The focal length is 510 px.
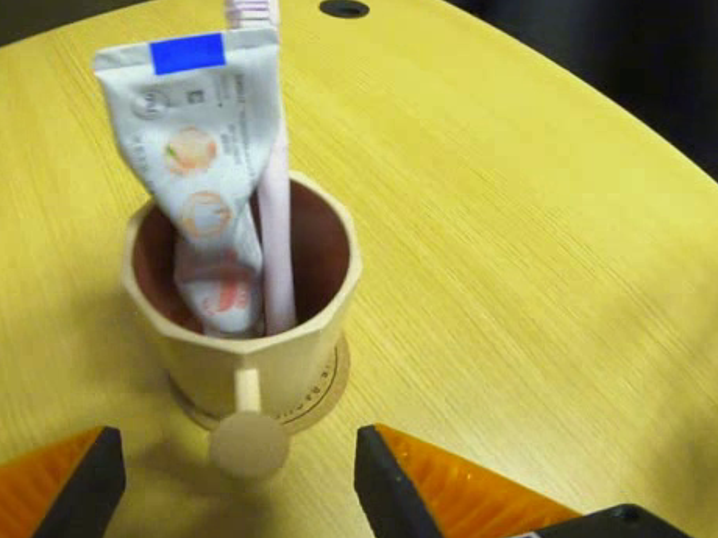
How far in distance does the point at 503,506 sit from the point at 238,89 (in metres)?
0.14

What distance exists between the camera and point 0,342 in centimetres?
21.3

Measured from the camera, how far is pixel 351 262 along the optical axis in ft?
0.52

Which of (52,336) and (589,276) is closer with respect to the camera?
(52,336)

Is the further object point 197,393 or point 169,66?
point 197,393

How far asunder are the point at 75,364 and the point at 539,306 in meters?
0.26

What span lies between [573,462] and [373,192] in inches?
8.62

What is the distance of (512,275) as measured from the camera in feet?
0.96

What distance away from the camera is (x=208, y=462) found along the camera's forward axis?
20.6cm

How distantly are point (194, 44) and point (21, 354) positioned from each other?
0.670ft

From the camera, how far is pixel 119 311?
0.24 m

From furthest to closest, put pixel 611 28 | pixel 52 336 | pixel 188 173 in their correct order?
pixel 611 28
pixel 52 336
pixel 188 173

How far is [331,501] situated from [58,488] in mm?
139

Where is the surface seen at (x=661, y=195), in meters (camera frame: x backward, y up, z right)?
(-0.362, 0.059, 0.259)

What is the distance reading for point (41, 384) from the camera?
20.7 centimetres

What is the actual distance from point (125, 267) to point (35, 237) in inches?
6.45

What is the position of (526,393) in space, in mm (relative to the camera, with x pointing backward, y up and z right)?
(-251, -76, 92)

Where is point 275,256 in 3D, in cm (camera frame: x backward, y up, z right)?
(-17.3, 0.5, -2.9)

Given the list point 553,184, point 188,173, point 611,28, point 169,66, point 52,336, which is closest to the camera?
point 169,66

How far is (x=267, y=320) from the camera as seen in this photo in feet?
0.62

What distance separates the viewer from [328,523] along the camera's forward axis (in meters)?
0.20

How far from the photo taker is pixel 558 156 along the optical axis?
0.37 meters
